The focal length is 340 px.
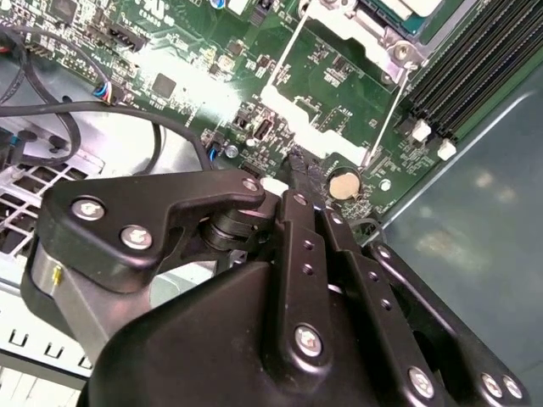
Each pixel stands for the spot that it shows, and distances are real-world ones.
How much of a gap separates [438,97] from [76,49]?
0.644 feet

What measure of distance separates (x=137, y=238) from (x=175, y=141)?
0.16 metres

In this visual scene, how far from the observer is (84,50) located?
0.18 m

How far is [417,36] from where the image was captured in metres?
0.17

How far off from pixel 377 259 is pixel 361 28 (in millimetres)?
116

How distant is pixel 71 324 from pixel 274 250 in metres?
0.05

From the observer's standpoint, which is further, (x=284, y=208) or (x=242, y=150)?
(x=242, y=150)

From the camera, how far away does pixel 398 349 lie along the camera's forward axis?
71mm

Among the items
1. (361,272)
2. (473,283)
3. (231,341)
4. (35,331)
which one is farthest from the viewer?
(473,283)

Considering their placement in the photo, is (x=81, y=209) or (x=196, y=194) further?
(x=196, y=194)

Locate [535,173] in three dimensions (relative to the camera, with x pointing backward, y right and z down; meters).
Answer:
(-0.156, 0.124, -0.013)

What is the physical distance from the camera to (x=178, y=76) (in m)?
0.18

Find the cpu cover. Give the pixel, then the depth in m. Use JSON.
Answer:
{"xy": [293, 101], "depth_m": 0.191}

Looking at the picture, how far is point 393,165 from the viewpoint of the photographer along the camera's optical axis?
0.21 m

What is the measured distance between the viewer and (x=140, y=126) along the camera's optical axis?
214 mm

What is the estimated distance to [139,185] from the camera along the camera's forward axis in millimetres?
86

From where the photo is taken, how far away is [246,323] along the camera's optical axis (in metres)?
0.07

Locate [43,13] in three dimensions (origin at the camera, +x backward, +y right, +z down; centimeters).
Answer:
(-16.9, -11.5, -9.5)
